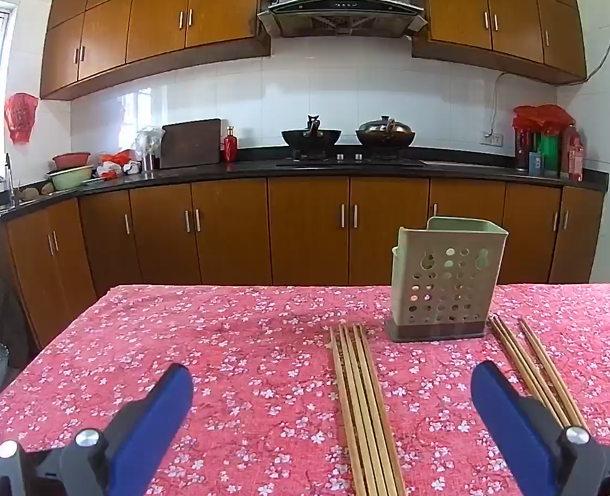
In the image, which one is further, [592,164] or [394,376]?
[592,164]

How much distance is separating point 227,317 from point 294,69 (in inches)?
73.96

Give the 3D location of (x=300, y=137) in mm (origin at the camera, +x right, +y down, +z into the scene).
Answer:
(-28, -552, 1624)

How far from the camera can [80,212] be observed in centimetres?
164.0

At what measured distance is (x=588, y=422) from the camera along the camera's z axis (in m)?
0.203

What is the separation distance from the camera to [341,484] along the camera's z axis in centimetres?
20.0

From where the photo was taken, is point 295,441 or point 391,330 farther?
point 391,330

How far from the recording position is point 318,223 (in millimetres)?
1565

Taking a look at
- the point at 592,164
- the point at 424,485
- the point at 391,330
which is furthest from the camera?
the point at 592,164

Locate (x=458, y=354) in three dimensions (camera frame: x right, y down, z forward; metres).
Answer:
(0.177, 0.122, 0.347)

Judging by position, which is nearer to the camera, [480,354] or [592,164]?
[480,354]

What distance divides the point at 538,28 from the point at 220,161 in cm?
216.0

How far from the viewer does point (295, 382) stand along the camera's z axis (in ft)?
1.053

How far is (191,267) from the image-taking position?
167.2 centimetres

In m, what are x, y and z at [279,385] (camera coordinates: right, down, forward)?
(-0.027, 0.138, 0.319)

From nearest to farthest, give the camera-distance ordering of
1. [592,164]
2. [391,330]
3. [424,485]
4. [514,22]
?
[424,485] < [391,330] < [514,22] < [592,164]

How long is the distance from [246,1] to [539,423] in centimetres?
199.3

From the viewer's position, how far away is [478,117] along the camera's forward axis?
1.873m

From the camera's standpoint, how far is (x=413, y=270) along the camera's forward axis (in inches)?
14.06

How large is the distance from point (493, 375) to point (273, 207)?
1.499m

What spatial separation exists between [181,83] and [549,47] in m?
2.340

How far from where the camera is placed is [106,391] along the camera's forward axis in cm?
29.1

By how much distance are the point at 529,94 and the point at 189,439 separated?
2.579 meters
